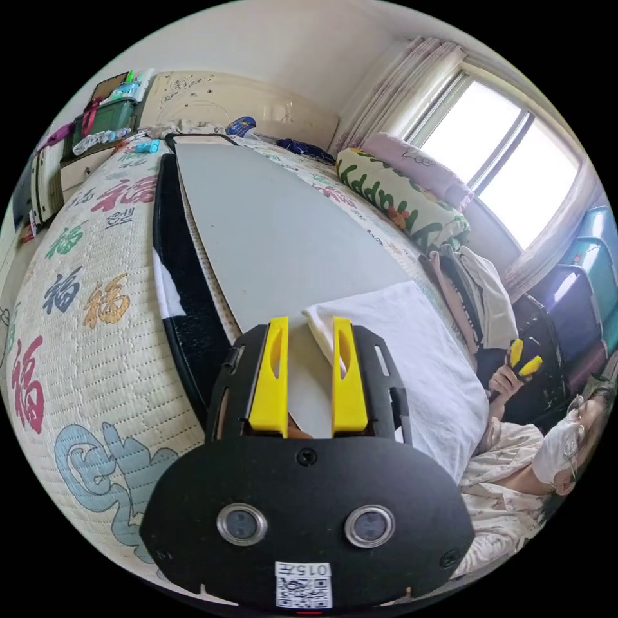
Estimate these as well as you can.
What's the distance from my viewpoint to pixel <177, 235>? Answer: about 16.2 in
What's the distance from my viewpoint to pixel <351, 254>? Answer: about 28.9 in
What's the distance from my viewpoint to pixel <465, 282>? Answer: about 40.9 in
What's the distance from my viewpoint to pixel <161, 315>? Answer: about 11.5 in
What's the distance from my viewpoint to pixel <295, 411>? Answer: about 12.1 in
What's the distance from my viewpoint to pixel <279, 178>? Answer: about 40.6 in
